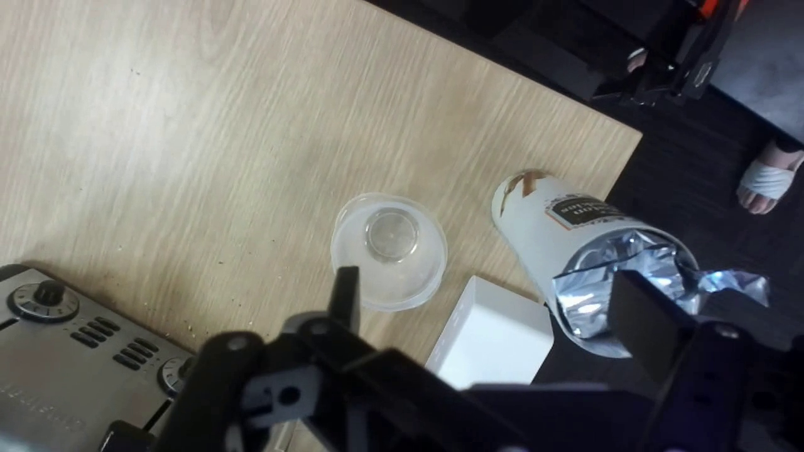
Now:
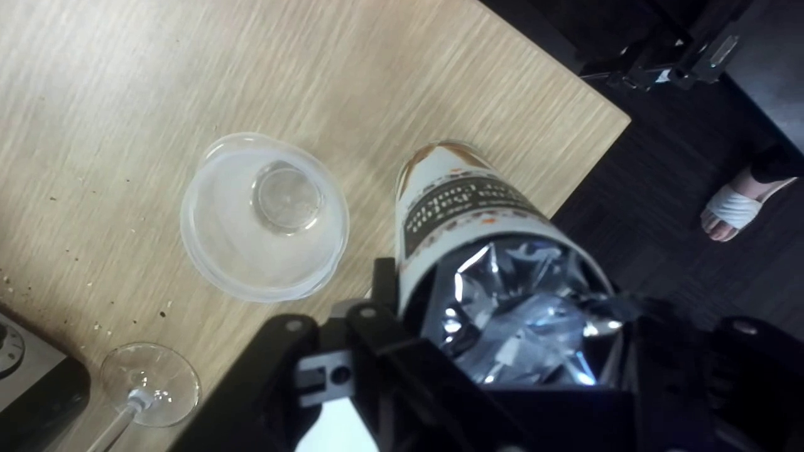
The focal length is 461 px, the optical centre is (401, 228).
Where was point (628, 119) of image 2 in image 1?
[640, 134]
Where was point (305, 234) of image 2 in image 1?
[409, 259]
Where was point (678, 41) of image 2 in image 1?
[669, 66]
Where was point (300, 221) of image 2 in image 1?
[402, 251]
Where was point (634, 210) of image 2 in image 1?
[670, 198]
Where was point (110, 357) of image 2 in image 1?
hidden
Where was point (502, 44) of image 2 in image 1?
[534, 97]
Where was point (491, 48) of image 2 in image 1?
[526, 101]
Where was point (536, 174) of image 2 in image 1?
[577, 186]
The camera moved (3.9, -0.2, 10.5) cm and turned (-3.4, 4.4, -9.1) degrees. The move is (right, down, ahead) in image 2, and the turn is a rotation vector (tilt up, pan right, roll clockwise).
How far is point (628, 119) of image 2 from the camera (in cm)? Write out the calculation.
Match in image 1: (640, 134)
Lens distortion: small
With the camera's turn undone = (640, 134) rotated by (3.4, -4.4, 9.1) degrees = (613, 145)
Disparity in y = 145 - 119 = 26 px
Pixels from centre = 145 - 228 = -83 px
Depth = (focal length × move down - pixels from centre × move ahead) / disparity = (461 × (-0.2) - (-83) × 10.5) / 26 = (-92.2 - (-871.5)) / 26 = 779.3 / 26 = 30.0 cm
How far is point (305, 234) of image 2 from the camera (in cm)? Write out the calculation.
Match in image 1: (409, 259)
Lens distortion: small
With the camera's turn undone = (409, 259) rotated by (3.4, -4.4, 9.1) degrees = (371, 230)
Disparity in x = 371 - 305 = 66 px
Pixels from centre = 371 - 401 = -30 px
Depth = (focal length × move right - pixels from centre × move ahead) / disparity = (461 × 3.9 - (-30) × 10.5) / 66 = (1797.9 - (-315)) / 66 = 2112.9 / 66 = 32.0 cm
